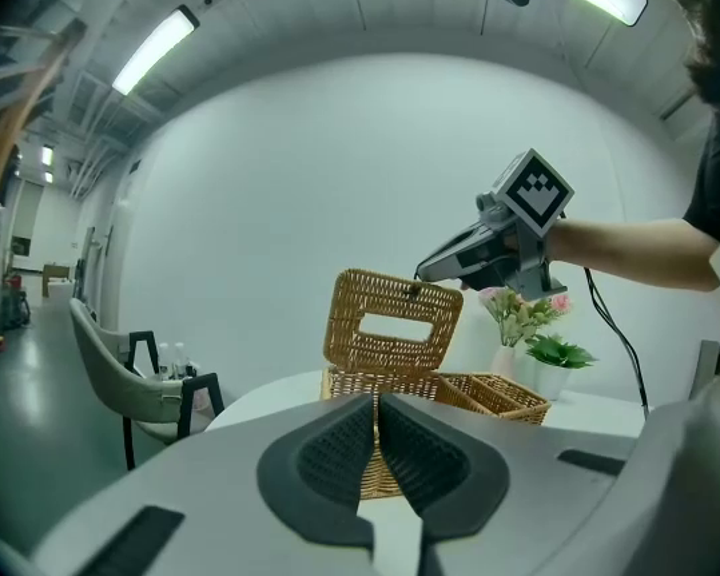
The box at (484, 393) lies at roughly 26.8 cm from the camera.
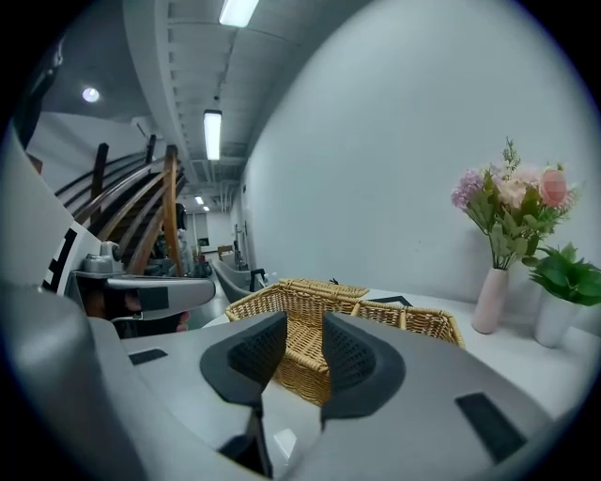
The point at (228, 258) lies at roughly 383.2 cm from the camera.
